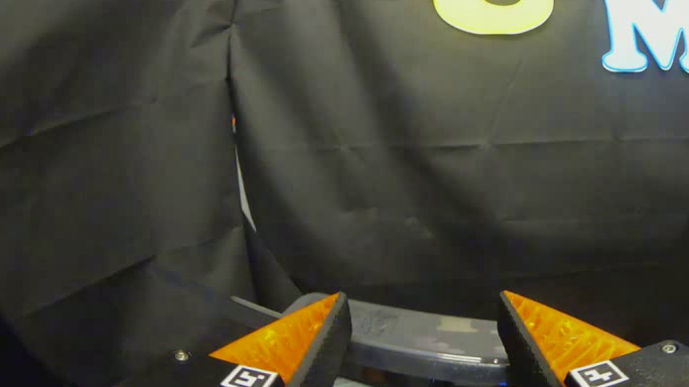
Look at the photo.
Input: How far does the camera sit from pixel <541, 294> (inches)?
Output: Pixel <541, 294> sits about 27.1 inches away.
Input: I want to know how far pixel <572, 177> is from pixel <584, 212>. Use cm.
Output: About 10.6 centimetres.
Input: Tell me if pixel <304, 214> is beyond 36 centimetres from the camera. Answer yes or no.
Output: Yes.
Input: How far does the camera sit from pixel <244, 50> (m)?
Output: That's 0.668 metres.
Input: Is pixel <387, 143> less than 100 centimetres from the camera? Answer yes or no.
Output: Yes.
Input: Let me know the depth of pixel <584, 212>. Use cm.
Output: It's 59.0 centimetres away.
